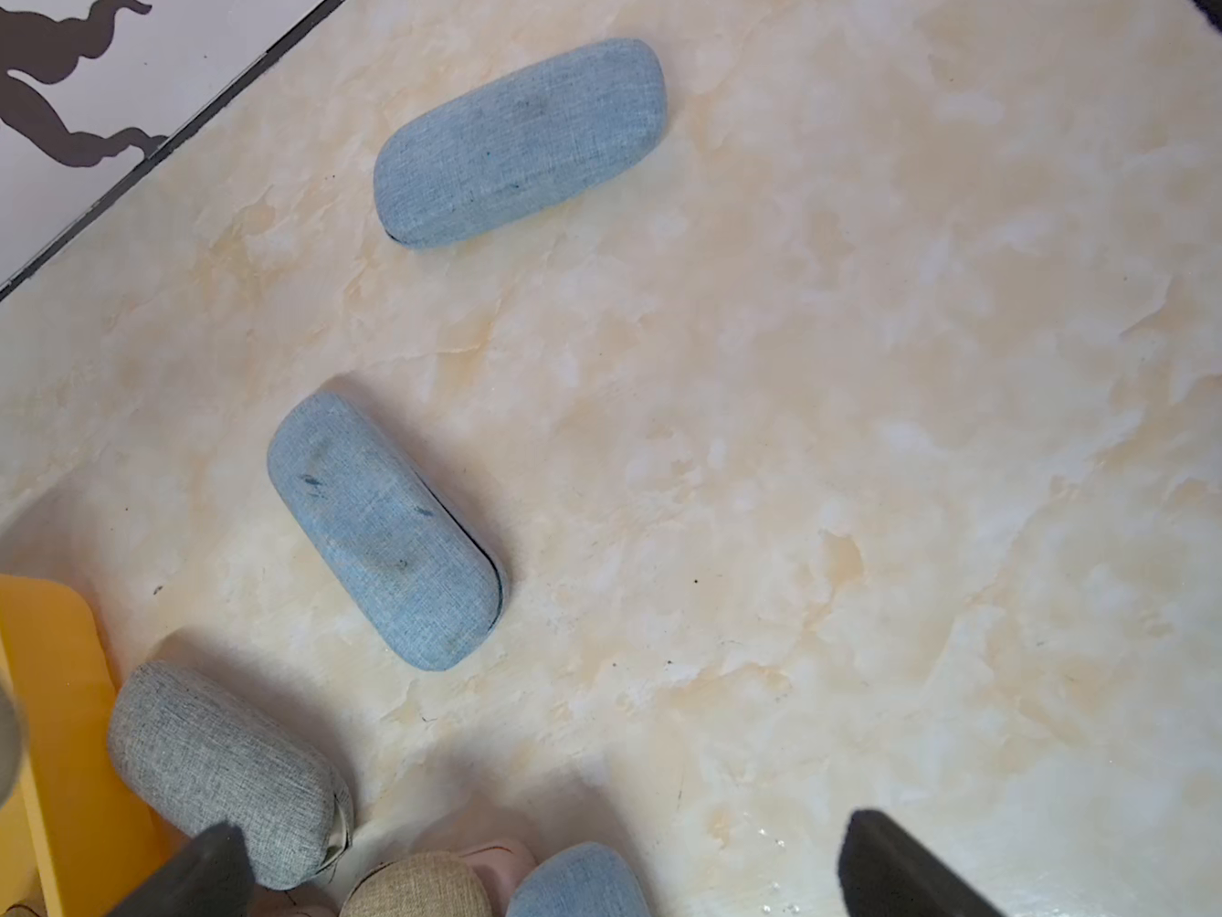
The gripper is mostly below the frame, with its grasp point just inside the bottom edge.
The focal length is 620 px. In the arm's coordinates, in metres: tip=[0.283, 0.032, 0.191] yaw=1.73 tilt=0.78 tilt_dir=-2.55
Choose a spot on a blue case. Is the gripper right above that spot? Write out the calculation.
Blue case: pixel (546, 131)
Going straight down, the gripper lands at: (718, 742)
Offset right in the image ≈ -0.063 m
Offset up in the image ≈ 0.267 m
Image right, in the arm's axes = (cos(yaw), sin(yaw)) = (cos(1.73), sin(1.73)) = (-0.159, 0.987)
Image up, in the arm's axes = (-sin(yaw), cos(yaw)) = (-0.987, -0.159)
Move = offset right × image right + offset up × image up = -0.063 × (-0.159, 0.987) + 0.267 × (-0.987, -0.159) = (-0.254, -0.105) m
New position = tip + move = (0.283, 0.032) + (-0.254, -0.105) = (0.029, -0.073) m
Length of the move = √((-0.254)² + (-0.105)²) = 0.275 m
Lined up (within 0.02 m)? 0.275 ≥ 0.02, so no
